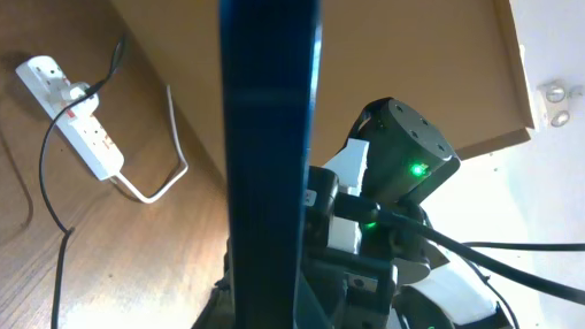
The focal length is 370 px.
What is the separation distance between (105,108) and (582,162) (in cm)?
320.1

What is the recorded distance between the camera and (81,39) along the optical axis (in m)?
0.67

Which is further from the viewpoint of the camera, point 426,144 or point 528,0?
point 528,0

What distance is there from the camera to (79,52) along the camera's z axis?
65.4 centimetres

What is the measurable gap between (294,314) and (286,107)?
0.04 m

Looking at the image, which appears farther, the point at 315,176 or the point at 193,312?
the point at 193,312

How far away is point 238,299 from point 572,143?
3332 millimetres

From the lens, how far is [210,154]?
1.03 meters

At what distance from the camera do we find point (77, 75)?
62.8cm

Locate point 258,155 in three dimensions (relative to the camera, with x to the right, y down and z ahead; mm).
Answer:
(-5, -1, 49)

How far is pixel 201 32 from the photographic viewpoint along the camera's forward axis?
87.7cm

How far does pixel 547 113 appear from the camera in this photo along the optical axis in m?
2.69

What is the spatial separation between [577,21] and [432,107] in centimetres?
227.7

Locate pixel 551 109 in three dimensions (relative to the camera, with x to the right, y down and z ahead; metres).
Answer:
(1.798, -0.383, 2.678)

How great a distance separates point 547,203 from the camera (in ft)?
9.49

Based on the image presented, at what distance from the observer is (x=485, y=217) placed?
2951 millimetres

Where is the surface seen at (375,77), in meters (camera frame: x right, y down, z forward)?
(0.195, -0.206, 0.892)

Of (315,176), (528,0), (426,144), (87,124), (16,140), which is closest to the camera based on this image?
(315,176)

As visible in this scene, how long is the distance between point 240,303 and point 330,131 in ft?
2.98

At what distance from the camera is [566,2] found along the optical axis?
7.912 ft

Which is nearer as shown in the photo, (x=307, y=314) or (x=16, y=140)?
(x=307, y=314)

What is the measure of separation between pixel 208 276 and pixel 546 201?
294.9 centimetres

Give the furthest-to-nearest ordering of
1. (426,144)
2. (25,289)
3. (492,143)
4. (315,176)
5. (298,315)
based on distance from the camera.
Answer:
(492,143) > (25,289) > (426,144) > (315,176) > (298,315)
